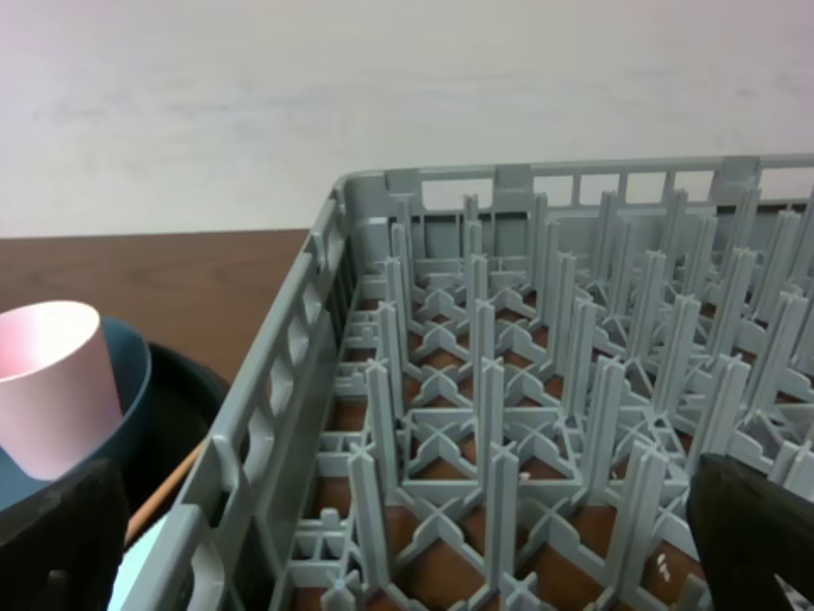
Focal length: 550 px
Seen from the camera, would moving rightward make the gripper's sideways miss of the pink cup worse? yes
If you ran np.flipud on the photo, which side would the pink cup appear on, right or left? left
